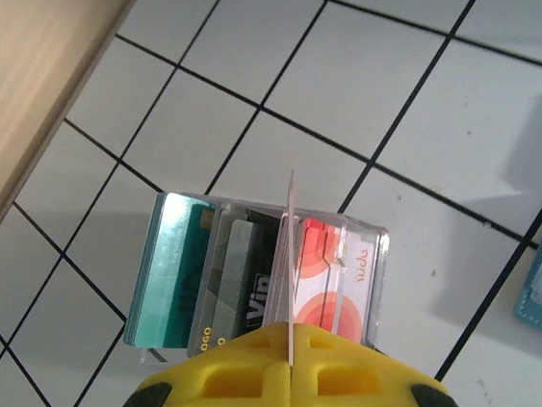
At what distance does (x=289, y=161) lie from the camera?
277 mm

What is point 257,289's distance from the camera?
0.707 ft

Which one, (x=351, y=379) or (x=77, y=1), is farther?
(x=77, y=1)

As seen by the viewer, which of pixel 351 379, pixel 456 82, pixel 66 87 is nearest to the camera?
pixel 351 379

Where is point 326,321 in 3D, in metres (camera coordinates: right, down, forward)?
(0.030, 0.064, 0.204)

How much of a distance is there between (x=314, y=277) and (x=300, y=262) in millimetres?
12

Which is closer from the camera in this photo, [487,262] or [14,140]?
[487,262]

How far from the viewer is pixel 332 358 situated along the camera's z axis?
7.3cm

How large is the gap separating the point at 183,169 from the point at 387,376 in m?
0.27

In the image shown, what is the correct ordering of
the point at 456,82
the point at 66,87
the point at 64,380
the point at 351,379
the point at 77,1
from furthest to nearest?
the point at 66,87
the point at 77,1
the point at 64,380
the point at 456,82
the point at 351,379

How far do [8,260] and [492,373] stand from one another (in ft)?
1.37

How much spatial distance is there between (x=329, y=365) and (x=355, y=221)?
0.16m

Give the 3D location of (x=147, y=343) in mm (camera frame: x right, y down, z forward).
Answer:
(-66, 75, 206)

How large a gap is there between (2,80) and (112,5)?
0.437 feet

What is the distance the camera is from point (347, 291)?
21.4 cm

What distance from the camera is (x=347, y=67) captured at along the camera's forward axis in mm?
275

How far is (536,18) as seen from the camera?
0.23m

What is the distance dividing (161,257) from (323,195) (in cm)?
11.4

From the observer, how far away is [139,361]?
0.29m

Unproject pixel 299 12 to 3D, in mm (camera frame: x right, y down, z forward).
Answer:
(23, -152, 303)

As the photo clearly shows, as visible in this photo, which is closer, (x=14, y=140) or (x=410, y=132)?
(x=410, y=132)

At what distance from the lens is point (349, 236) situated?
8.52 inches

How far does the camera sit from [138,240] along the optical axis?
0.32 m
